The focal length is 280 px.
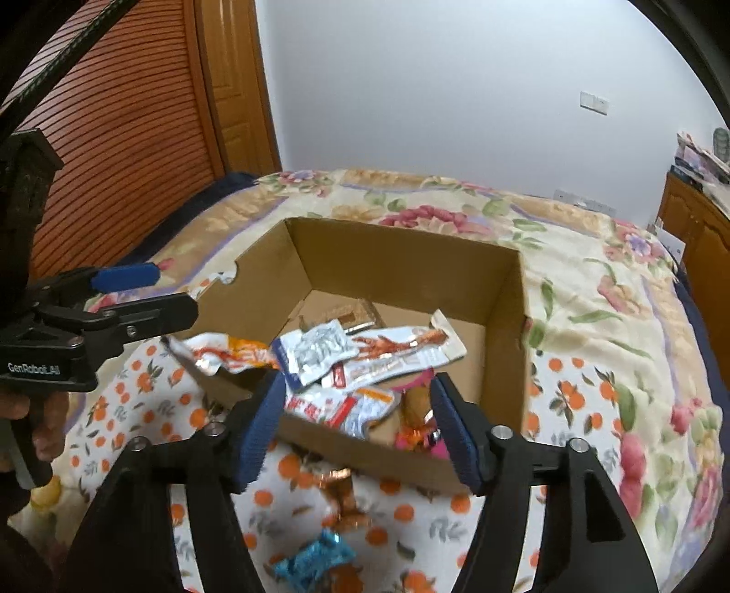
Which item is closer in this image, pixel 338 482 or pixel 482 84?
pixel 338 482

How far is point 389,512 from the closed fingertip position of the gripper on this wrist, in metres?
0.177

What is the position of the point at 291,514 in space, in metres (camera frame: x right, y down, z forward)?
(-0.063, 0.203, 0.207)

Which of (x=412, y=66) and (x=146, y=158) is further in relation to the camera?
(x=412, y=66)

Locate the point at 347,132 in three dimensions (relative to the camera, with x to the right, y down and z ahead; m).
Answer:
(-0.062, -1.062, 1.520)

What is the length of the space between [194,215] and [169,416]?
1.845ft

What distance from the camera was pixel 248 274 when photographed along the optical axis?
0.323m

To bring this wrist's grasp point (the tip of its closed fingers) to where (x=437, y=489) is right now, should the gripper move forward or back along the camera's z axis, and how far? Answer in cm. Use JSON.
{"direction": "forward", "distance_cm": 7.3}

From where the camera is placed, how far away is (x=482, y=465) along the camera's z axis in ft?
0.211

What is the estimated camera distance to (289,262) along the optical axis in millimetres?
387

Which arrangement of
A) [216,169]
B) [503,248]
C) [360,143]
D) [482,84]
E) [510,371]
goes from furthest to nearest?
1. [360,143]
2. [482,84]
3. [216,169]
4. [503,248]
5. [510,371]

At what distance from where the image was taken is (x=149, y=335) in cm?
10.1

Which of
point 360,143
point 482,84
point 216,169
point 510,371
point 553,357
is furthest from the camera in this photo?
point 360,143

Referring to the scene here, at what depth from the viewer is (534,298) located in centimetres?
42.0

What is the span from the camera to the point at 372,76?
121.2 centimetres

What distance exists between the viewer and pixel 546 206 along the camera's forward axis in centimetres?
64.0

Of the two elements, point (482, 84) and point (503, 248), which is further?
point (482, 84)

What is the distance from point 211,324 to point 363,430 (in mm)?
194

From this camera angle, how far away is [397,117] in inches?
53.08

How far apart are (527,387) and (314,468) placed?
210 millimetres

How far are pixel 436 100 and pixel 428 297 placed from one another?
1.414 m

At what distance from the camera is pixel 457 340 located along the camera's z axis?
0.331 metres

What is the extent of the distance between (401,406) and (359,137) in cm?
167.8

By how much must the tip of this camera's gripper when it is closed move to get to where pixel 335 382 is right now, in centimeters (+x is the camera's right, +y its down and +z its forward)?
(-2.6, 5.3, 17.5)

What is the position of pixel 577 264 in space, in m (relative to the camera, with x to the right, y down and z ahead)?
(0.490, -0.084, 0.481)

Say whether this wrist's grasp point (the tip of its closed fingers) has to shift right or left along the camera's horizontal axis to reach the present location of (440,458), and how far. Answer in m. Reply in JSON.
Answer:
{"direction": "right", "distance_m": 0.045}

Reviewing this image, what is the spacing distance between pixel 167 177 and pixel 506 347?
0.913m
